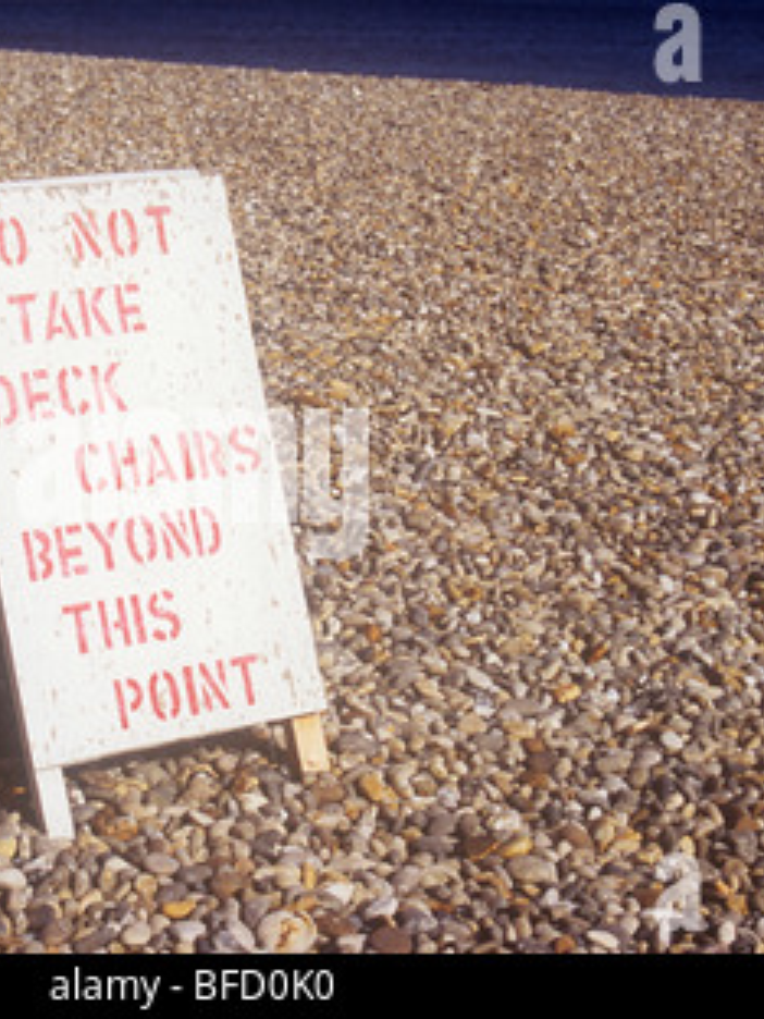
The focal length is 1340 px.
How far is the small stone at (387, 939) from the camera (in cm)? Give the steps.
Edge pixels: (367, 939), (412, 939)
Physical span ≈ 10.2 cm
Span in pixels = 412 - 367 = 45 px
Distance = focal length · physical span / span in pixels = 1340 · 10.2 / 45 = 303.7 cm
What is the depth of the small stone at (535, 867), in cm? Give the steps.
Edge pixels: (507, 869), (557, 869)
Physical span ≈ 11.9 cm
Span in pixels = 557 - 507 = 50 px
Distance = focal length · physical span / span in pixels = 1340 · 11.9 / 50 = 318.9 cm
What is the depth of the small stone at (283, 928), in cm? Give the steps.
Edge pixels: (256, 933), (317, 933)
Physical span ≈ 13.9 cm
Span in pixels = 317 - 256 = 61 px
Distance = focal length · physical span / span in pixels = 1340 · 13.9 / 61 = 305.3 cm
